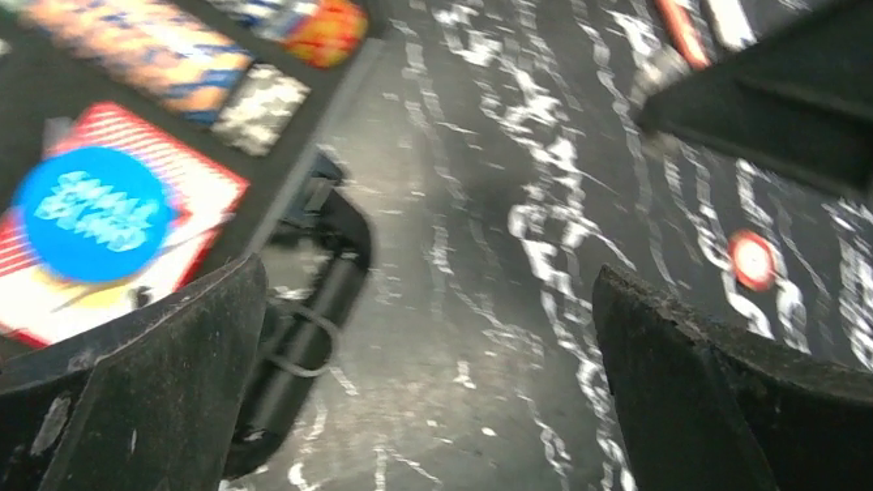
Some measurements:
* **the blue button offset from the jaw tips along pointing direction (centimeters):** 5.0
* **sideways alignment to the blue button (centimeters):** 12.1 to the left
